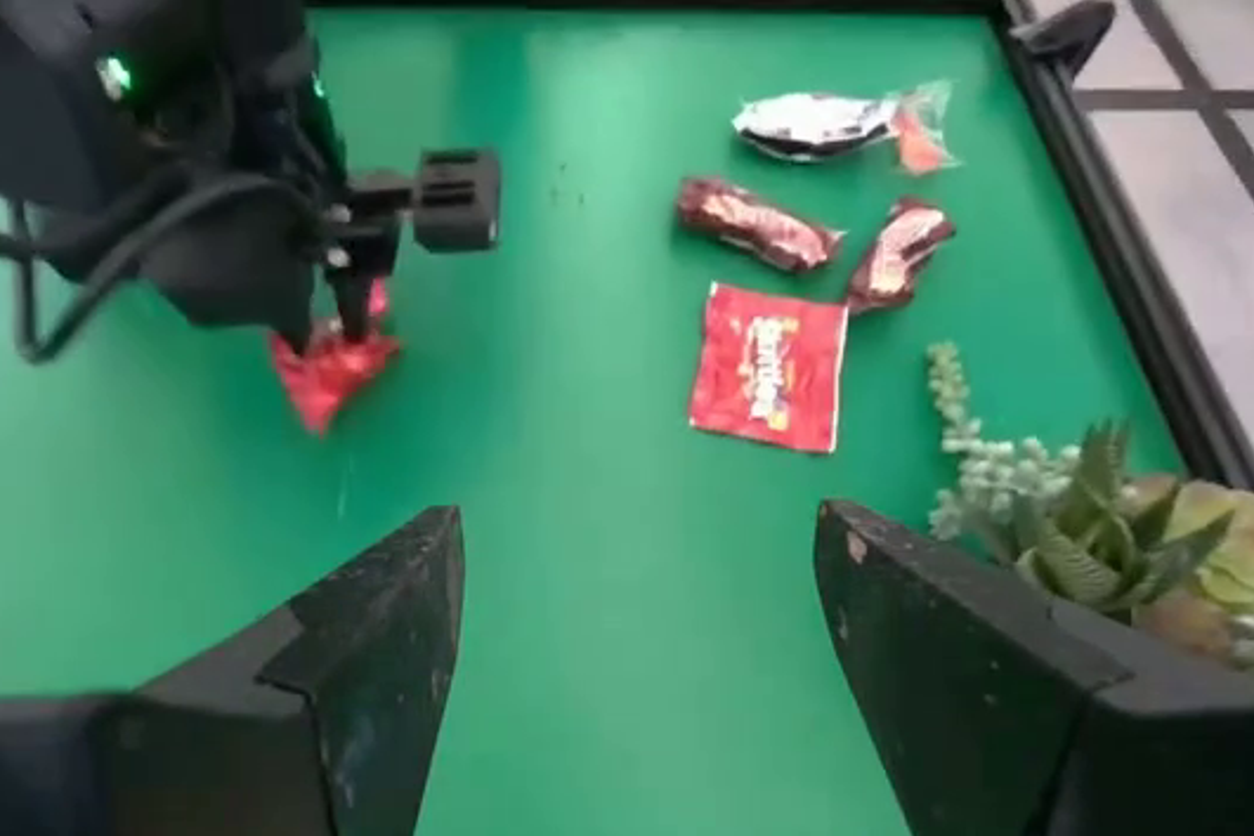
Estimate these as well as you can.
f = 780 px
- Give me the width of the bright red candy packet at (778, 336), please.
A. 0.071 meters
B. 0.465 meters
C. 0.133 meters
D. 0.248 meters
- A
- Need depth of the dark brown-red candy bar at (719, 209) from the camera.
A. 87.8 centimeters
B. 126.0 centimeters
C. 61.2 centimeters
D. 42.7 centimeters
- D
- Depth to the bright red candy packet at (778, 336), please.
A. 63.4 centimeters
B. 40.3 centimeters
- B
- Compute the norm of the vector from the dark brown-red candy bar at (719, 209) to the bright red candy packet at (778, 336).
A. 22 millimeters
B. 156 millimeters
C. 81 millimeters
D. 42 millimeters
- C
